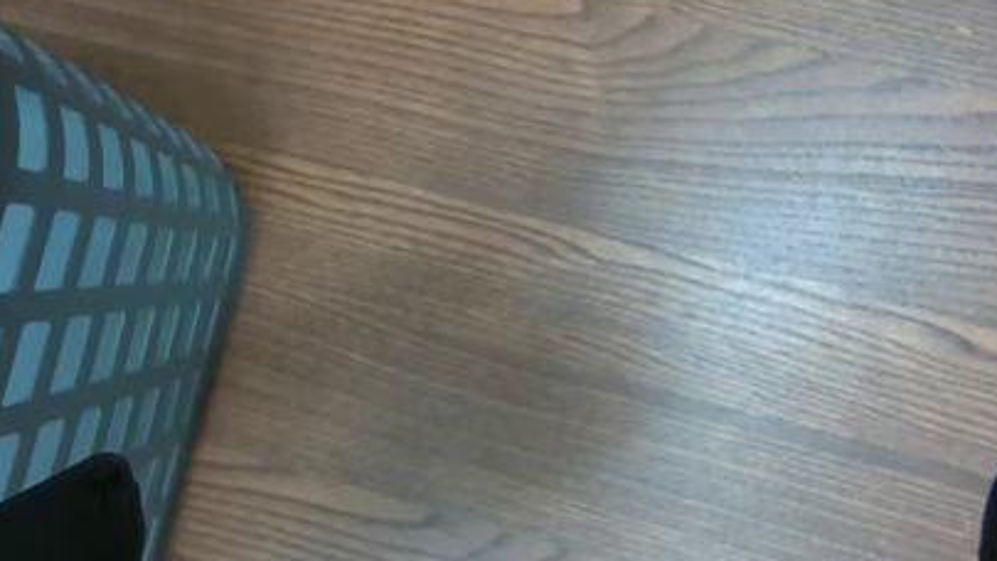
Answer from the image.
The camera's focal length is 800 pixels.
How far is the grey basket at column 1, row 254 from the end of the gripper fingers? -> 7.8 inches
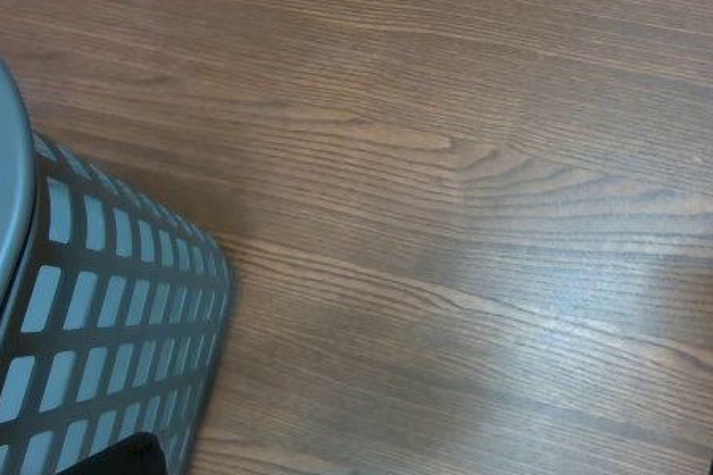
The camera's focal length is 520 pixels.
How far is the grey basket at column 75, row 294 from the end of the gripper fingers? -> 7.8 inches
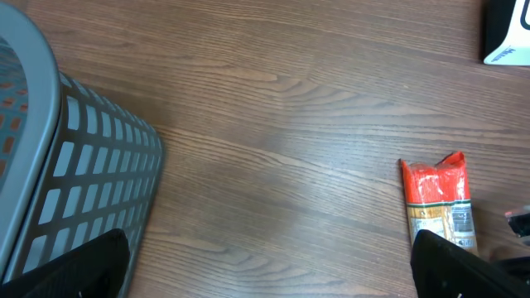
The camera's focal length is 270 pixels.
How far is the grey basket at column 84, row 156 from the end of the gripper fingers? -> 7.8 inches
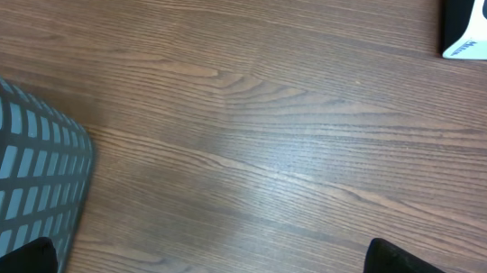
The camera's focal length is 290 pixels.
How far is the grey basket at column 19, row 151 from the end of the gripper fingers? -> 8.1 inches
